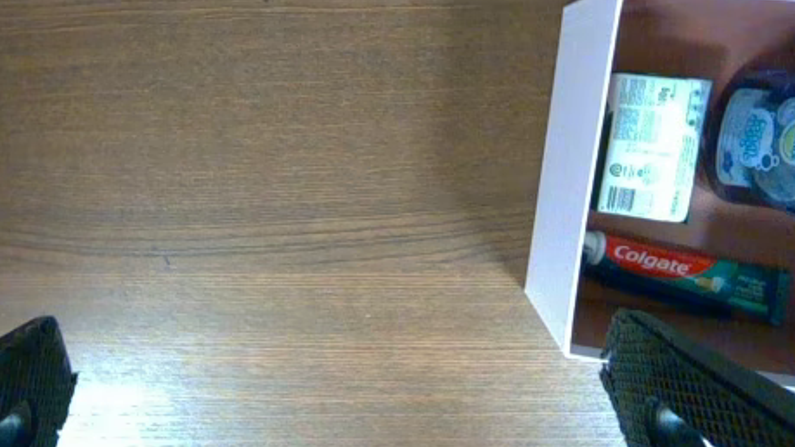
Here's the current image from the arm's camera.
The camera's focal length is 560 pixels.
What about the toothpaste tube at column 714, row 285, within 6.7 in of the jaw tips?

No

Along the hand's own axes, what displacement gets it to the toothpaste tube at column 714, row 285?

Right 9.1 in; down 6.3 in; forward 8.1 in

